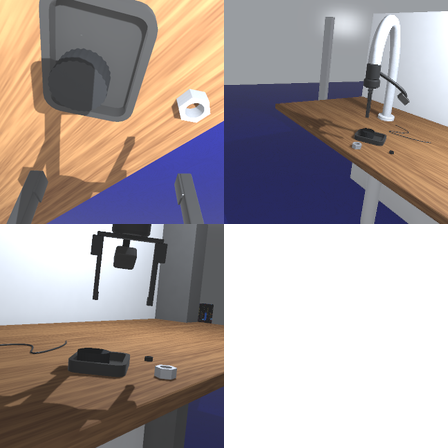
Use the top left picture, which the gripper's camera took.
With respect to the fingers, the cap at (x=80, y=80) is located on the left.
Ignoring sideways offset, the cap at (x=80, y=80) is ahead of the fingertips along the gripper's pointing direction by 9 cm.
